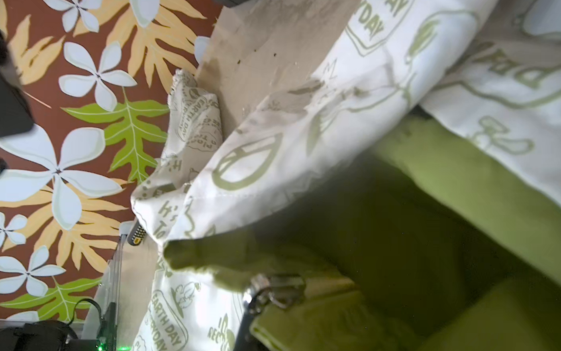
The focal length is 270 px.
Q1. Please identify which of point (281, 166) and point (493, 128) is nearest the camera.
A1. Going with point (493, 128).

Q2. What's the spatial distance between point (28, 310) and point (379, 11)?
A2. My estimate is 992mm.

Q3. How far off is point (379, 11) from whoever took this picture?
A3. Point (379, 11) sits about 121mm away.

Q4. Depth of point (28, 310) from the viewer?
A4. The depth is 676mm.

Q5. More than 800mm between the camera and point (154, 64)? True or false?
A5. false

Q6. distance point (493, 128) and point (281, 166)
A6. My estimate is 62mm.

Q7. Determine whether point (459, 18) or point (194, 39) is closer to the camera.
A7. It's point (459, 18).

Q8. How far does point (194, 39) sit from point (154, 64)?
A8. approx 110mm

